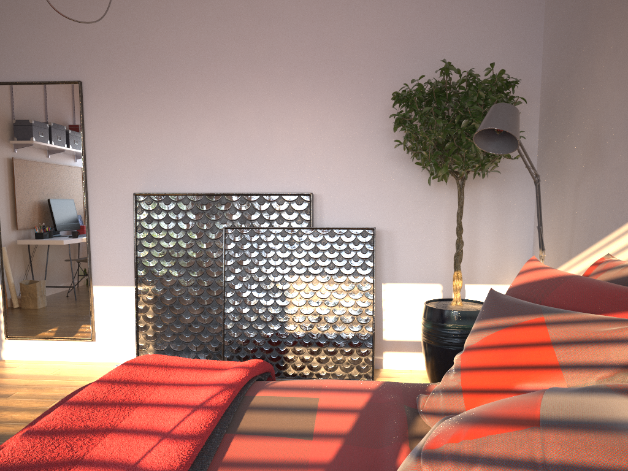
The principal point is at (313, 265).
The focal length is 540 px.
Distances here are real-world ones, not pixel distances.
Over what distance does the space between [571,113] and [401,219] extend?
47.8 inches

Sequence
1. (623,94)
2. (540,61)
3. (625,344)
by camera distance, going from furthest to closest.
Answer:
(540,61)
(623,94)
(625,344)

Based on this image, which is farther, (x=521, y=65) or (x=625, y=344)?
(x=521, y=65)

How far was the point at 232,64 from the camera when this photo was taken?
3.69 meters

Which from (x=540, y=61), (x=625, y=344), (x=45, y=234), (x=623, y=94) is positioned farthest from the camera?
(x=45, y=234)

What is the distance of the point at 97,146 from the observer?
151 inches

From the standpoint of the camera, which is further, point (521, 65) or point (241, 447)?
point (521, 65)

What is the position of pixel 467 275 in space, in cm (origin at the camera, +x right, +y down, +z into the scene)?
(106, 7, 375)

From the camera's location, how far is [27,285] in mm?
3991

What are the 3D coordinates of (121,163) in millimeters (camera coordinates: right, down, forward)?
(-1363, -721, 3839)

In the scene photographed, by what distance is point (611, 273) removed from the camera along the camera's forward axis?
6.39 feet

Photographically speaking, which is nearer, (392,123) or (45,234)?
(392,123)

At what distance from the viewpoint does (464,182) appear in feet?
10.8

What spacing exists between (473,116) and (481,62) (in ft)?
2.59

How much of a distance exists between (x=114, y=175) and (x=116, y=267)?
2.17 feet

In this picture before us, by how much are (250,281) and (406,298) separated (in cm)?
109

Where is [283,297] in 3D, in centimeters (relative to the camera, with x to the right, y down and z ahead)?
(-21, 22, 364)

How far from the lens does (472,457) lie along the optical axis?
0.99m

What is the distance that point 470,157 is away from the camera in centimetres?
309

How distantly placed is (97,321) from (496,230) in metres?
2.93

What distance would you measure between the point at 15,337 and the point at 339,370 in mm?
2436

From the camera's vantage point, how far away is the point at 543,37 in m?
3.52

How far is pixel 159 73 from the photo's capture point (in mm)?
3740
